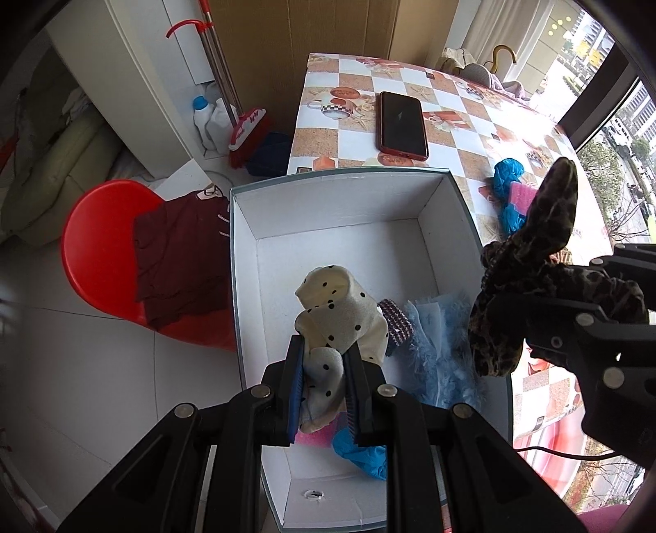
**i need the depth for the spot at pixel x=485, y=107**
Depth: 37.4cm.

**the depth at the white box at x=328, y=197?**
Looks like 23.0cm.

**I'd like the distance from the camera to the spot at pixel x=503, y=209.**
Estimated at 29.0cm.

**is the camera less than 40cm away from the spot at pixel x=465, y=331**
Yes

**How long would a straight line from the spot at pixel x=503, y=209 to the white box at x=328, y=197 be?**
I get 27.0cm.

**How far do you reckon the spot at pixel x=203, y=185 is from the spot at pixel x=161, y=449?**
I get 83.9cm.

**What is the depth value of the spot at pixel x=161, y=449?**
Roughly 5.0cm.

